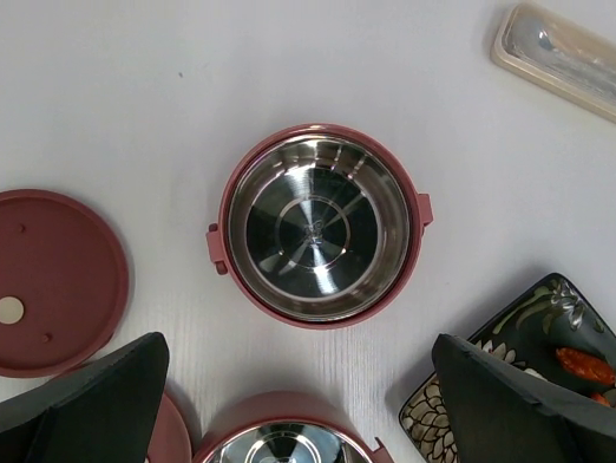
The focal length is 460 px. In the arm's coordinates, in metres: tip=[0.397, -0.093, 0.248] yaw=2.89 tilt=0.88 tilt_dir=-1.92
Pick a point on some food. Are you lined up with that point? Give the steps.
Food: at (587, 366)
Going straight down, the gripper lands at: (277, 318)
Gap right in the image ~ 0.266 m
Gap up in the image ~ -0.042 m
Image right, in the arm's axes = (cos(yaw), sin(yaw)) = (cos(2.89), sin(2.89)) = (-0.969, 0.249)
Image up, in the arm's axes = (-sin(yaw), cos(yaw)) = (-0.249, -0.969)
Move = gap right * image right + gap up * image up = 0.266 * (-0.969, 0.249) + (-0.042) * (-0.249, -0.969) = (-0.247, 0.107) m
Goal = tip + move = (0.397, -0.093) + (-0.247, 0.107) = (0.150, 0.014) m
Distance to move = sqrt((-0.247)**2 + 0.107**2) = 0.269 m
Lined up (within 0.02 m)? 0.269 >= 0.02, so no
